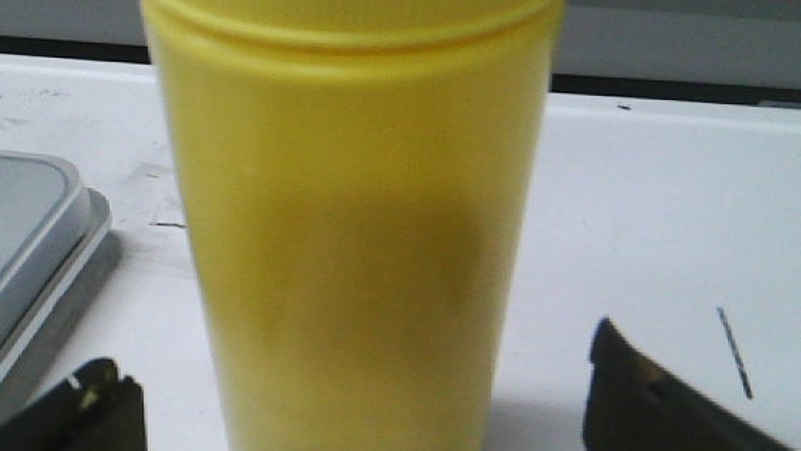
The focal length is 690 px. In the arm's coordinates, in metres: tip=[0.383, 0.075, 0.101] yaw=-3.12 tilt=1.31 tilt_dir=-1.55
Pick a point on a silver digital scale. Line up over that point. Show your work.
Silver digital scale: at (2, 229)
Going straight down, the gripper lands at: (364, 402)
Offset right in the image ≈ -0.115 m
Offset up in the image ≈ 0.103 m
Image right, in the arm's axes = (cos(yaw), sin(yaw)) = (cos(-3.12), sin(-3.12)) = (-1.000, -0.022)
Image up, in the arm's axes = (-sin(yaw), cos(yaw)) = (0.022, -1.000)
Move = offset right × image right + offset up × image up = -0.115 × (-1.000, -0.022) + 0.103 × (0.022, -1.000) = (0.117, -0.100) m
New position = tip + move = (0.383, 0.075) + (0.117, -0.100) = (0.500, -0.025) m
Length of the move = √(0.117² + (-0.100)²) = 0.154 m
Already lined up (within 0.02 m)? 0.154 ≥ 0.02, so no
